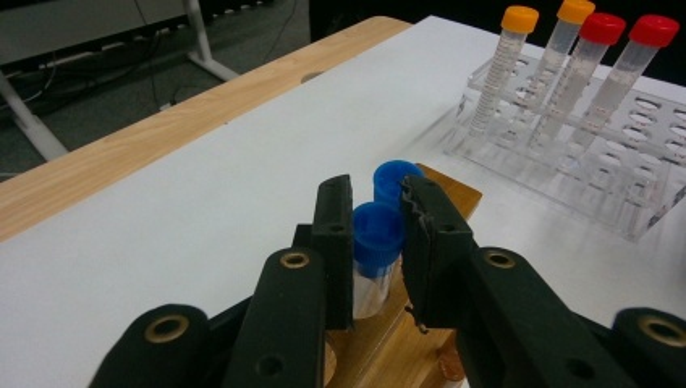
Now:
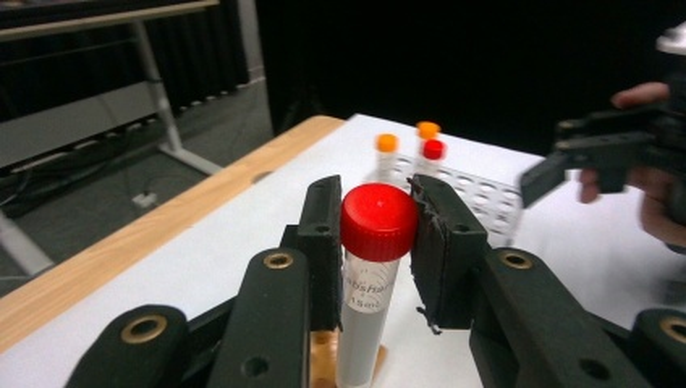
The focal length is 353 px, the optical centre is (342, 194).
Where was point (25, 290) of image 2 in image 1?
[27, 177]
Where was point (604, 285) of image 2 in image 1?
out of view
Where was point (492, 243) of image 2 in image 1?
[666, 178]
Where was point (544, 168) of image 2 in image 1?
out of view
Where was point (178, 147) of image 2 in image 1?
[208, 57]
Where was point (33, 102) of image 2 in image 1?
out of view
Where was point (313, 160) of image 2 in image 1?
[378, 62]
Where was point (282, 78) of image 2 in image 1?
out of view
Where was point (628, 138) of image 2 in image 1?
out of view
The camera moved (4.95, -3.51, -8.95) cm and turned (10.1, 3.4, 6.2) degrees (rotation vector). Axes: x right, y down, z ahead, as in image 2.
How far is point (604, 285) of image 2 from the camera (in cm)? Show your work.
Match in image 1: out of view, so can't triangulate
Depth by eye ≈ 34.4 cm
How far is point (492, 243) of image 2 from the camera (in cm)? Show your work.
Match in image 1: (666, 178)
Lens distortion: small
Corrected for the turn = (666, 178) rotated by (-10.1, -3.4, -6.2) degrees = (629, 207)
Parallax in x = 629 − 492 = 137 px
Pixels from centre = 629 − 342 = 287 px
Depth = (focal length × move right − pixels from centre × move ahead) / parallax = (353 × 4.95 − 287 × (-8.95)) / 137 = (1747.35 − (-2568.65)) / 137 = 4316 / 137 = 31.5 cm
